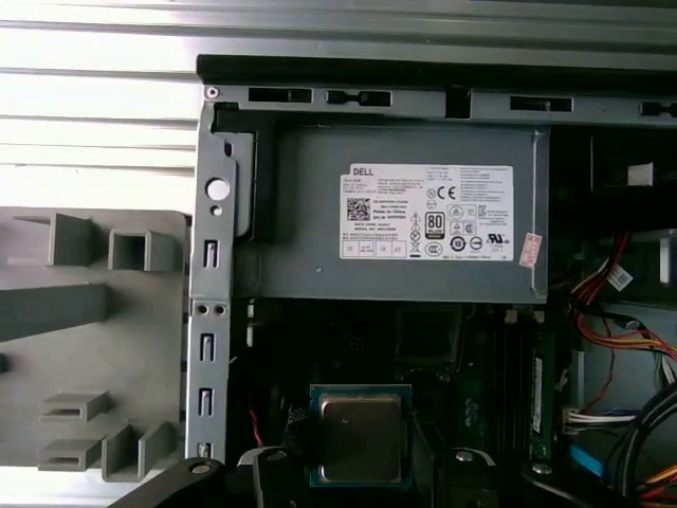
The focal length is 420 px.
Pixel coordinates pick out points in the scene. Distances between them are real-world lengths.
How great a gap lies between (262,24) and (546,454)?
15.72 inches

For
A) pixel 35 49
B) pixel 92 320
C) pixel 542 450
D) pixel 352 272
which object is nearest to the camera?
pixel 352 272

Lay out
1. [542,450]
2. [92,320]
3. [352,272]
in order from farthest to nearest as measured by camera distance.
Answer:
1. [92,320]
2. [542,450]
3. [352,272]

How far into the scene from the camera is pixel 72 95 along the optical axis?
1.133 ft

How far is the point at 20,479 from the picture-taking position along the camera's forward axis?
0.332 meters

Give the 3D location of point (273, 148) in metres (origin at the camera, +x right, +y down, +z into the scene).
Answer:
(-0.028, -0.047, 0.179)

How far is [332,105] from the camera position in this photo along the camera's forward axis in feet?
0.582

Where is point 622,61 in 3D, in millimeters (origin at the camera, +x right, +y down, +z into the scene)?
(241, -168, 352)

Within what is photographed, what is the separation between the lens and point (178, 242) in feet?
1.106

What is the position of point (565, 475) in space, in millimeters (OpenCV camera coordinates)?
(56, 53, 102)

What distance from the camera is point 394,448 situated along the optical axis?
148mm

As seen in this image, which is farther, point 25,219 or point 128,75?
point 128,75

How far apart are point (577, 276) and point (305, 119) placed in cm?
24.4

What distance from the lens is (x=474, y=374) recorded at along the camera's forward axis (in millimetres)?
327

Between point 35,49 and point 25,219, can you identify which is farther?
point 35,49

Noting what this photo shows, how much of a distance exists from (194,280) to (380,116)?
0.104 meters

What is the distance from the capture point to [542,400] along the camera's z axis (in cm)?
30.1

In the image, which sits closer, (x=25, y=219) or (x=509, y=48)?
(x=25, y=219)

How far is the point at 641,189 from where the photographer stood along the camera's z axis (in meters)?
0.192

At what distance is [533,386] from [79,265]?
361 mm

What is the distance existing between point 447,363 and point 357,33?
0.918ft

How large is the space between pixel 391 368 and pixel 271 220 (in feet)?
0.616

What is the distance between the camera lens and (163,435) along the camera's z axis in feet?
1.058
